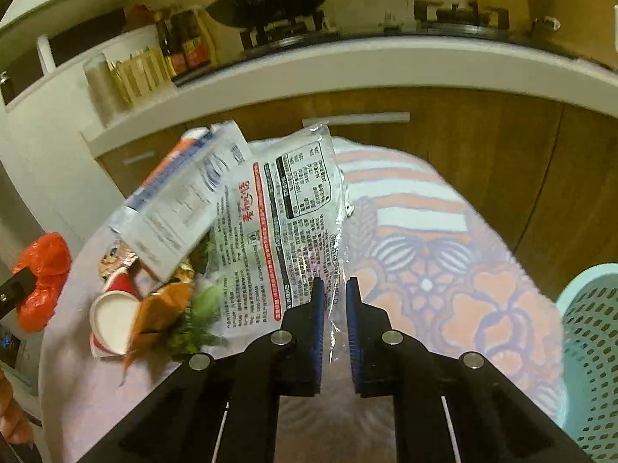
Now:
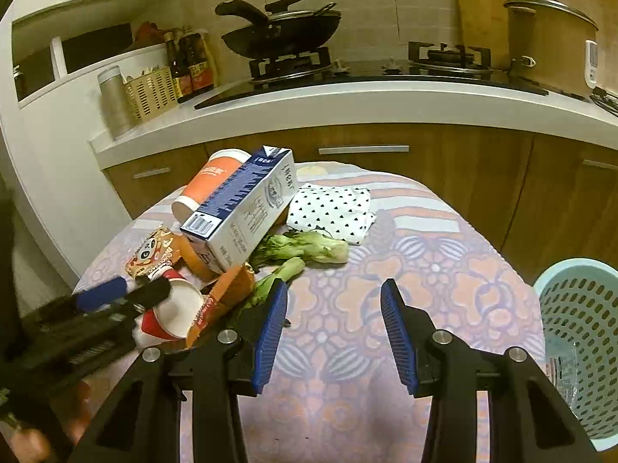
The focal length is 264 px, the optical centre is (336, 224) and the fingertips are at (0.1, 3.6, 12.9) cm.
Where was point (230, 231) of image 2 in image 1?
[151, 226]
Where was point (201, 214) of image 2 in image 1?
[125, 206]
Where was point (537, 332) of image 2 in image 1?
[552, 384]
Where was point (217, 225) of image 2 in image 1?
[133, 219]
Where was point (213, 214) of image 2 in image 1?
[133, 206]
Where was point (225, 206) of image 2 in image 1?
[146, 196]
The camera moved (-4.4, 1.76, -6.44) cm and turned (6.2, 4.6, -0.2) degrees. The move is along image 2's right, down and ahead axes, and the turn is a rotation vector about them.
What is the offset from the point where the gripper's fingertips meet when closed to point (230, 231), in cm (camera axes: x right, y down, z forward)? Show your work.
Same point in image 1: (151, 226)
Lens distortion: too large to triangulate
Depth by eye ≈ 19.9 cm
Right of the camera ≈ -8.5 cm
Down from the camera ≈ 0.6 cm
From the fingertips = (right, down, depth) - fingertips = (-8.5, 0.6, 19.9) - (0.1, 3.6, 12.9) = (-8.6, -3.0, 7.0) cm
Between the fingers? no
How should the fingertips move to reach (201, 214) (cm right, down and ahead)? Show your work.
Same point in image 1: (125, 206)
Lens distortion: too large to triangulate
Depth by eye ≈ 19.7 cm
Right of the camera ≈ -11.1 cm
Down from the camera ≈ -0.9 cm
From the fingertips = (right, down, depth) - fingertips = (-11.1, -0.9, 19.7) - (0.1, 3.6, 12.9) = (-11.2, -4.5, 6.8) cm
Between the fingers? no
